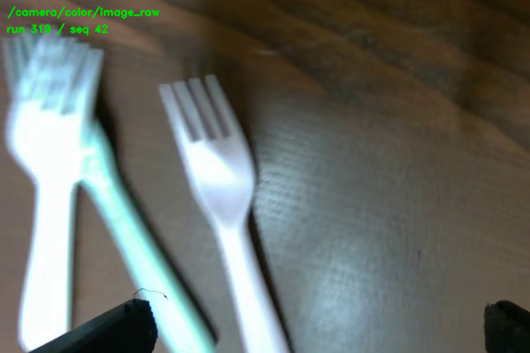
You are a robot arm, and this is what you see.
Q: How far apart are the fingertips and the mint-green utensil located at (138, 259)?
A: 10 centimeters
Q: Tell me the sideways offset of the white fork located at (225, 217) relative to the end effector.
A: left by 4 centimeters
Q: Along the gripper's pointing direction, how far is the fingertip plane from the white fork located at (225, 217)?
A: 6 centimeters
